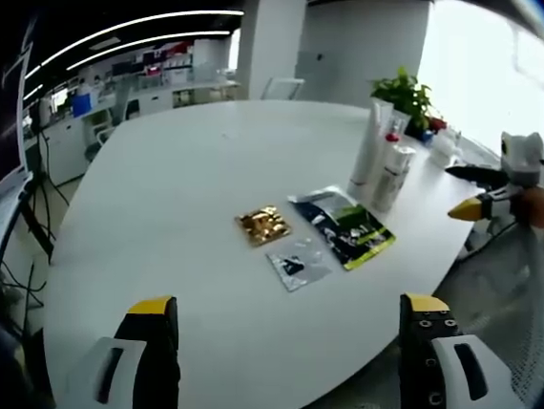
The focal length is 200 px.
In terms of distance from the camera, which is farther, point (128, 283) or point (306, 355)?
point (128, 283)

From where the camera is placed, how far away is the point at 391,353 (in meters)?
0.147

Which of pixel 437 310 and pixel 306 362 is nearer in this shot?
pixel 437 310

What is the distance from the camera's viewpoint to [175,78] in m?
2.213

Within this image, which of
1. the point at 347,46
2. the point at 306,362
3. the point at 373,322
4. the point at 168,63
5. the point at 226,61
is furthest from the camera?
the point at 226,61

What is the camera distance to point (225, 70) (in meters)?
4.128

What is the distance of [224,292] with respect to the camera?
207 mm

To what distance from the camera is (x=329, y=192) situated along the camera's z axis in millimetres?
370

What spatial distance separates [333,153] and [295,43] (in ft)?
9.066

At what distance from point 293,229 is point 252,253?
7.3 centimetres

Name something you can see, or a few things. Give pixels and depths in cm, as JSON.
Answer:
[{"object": "tube", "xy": [371, 149], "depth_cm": 30.3}, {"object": "potted plant", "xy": [404, 96], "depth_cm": 76.9}]

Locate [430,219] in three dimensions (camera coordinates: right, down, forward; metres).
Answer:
(0.343, 0.029, 0.337)

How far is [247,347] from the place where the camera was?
0.160 m

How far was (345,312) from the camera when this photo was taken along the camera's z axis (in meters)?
0.194

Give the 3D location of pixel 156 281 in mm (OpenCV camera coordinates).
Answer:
(-142, 92, 205)

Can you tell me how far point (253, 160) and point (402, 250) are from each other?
0.357m

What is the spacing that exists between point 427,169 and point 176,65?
16.928ft

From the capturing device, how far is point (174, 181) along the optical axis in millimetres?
372
